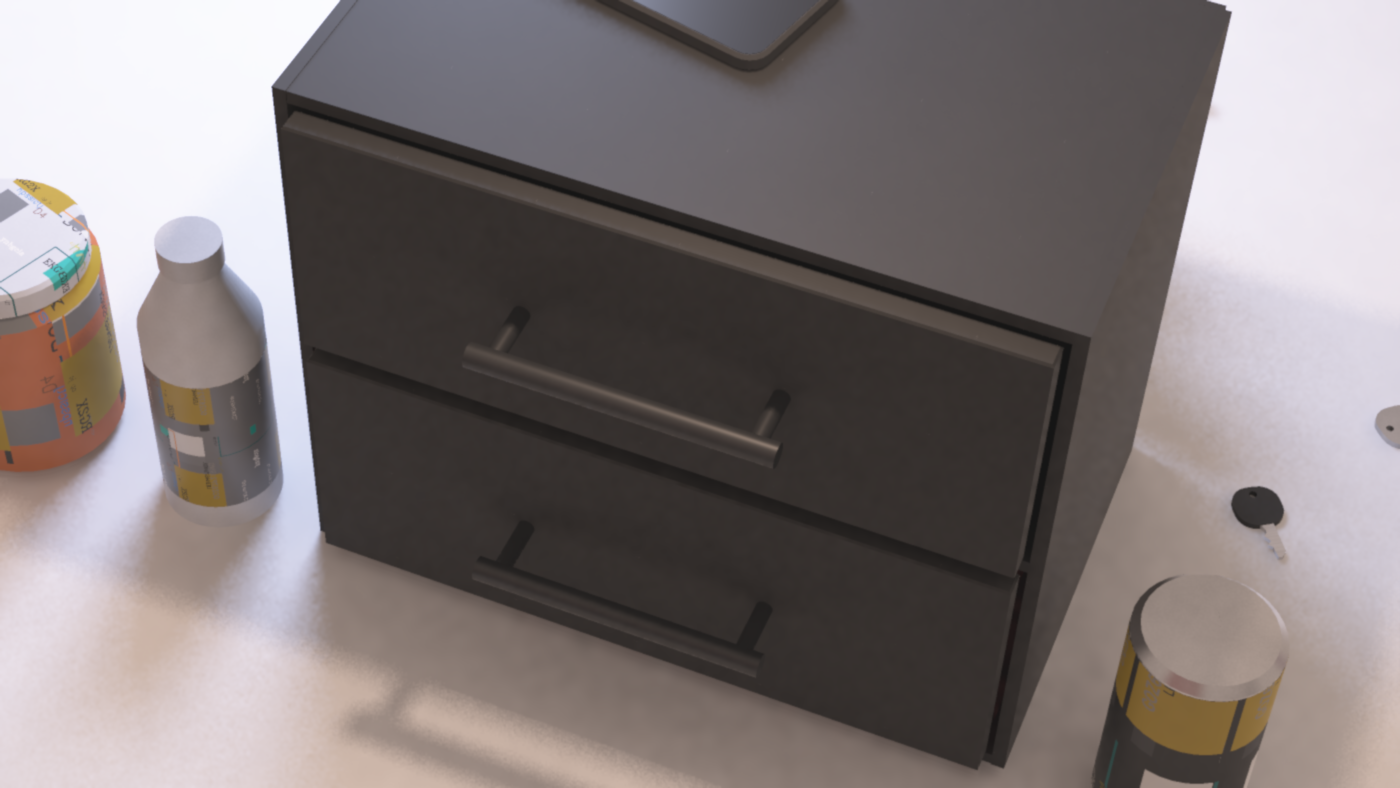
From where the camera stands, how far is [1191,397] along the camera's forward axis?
1.363m

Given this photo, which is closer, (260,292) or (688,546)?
(688,546)

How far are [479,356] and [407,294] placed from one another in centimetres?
6.1

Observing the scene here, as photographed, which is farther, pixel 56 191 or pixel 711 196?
pixel 56 191

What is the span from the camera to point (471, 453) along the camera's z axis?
117.6cm

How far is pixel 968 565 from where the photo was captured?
111.0 cm

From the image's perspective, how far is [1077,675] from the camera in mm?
1241

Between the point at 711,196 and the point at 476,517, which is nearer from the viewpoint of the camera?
the point at 711,196

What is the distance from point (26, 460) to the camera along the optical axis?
1290mm

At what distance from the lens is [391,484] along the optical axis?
1215mm

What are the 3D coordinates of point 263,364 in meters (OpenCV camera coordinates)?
(-0.200, -0.014, 1.231)

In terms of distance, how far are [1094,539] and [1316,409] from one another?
0.155 m

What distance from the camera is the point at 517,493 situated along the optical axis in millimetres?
1183

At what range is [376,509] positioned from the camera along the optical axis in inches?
48.57

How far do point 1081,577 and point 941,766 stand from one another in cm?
13.3

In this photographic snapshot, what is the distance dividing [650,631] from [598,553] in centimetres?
5.2

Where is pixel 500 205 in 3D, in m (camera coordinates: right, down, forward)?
(-0.079, -0.074, 1.057)

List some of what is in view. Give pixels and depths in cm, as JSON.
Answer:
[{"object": "can", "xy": [1192, 686], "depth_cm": 108.9}]
